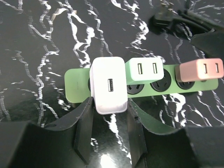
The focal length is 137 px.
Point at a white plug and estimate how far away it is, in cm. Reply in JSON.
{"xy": [108, 84], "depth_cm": 13.1}
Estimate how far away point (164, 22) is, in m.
0.262
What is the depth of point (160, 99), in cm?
23.4
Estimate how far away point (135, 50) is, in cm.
25.1
